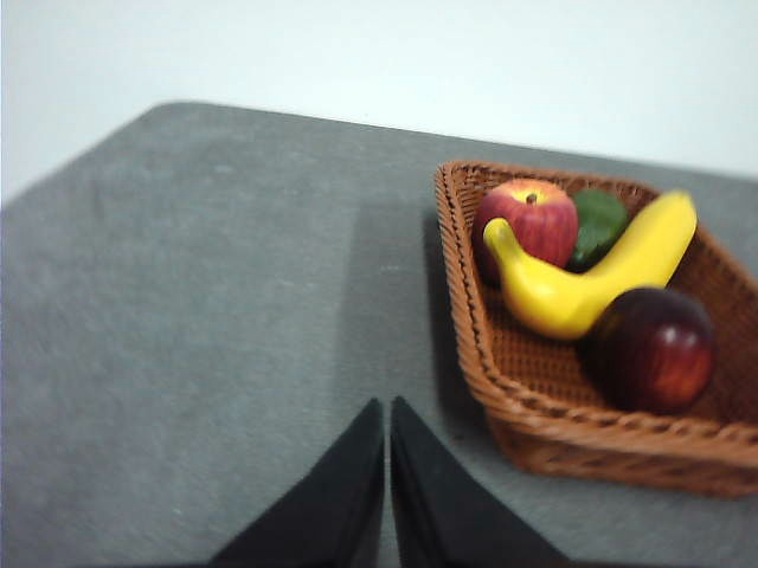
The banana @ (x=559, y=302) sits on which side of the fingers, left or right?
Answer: Right, as far as I can tell.
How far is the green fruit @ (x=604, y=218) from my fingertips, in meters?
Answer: 0.317 meters in a straight line.
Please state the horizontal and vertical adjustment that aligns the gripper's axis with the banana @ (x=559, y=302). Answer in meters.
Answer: Shift 0.097 meters right and 0.046 meters down.
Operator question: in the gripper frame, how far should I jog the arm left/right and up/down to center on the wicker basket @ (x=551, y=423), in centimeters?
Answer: It's 6.3 centimeters right and 5.4 centimeters down.
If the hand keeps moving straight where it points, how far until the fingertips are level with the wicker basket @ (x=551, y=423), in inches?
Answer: Around 2.9 inches forward.
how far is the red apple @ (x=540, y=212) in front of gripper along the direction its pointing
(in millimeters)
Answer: 233 millimeters along the approach axis.
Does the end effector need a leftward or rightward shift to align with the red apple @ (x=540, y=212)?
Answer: right
